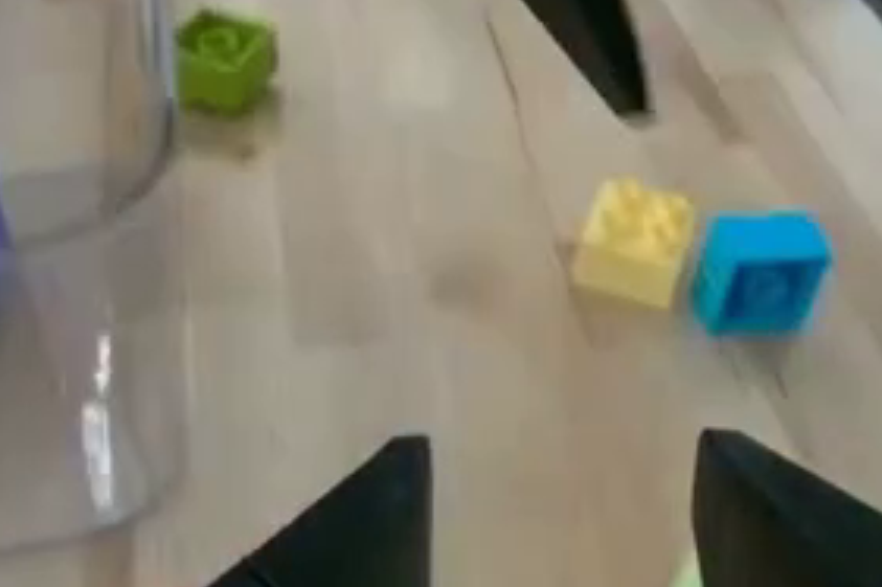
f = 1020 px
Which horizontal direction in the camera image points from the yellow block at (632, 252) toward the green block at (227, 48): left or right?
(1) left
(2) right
1
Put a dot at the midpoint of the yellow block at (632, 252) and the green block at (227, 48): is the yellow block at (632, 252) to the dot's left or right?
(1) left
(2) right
2
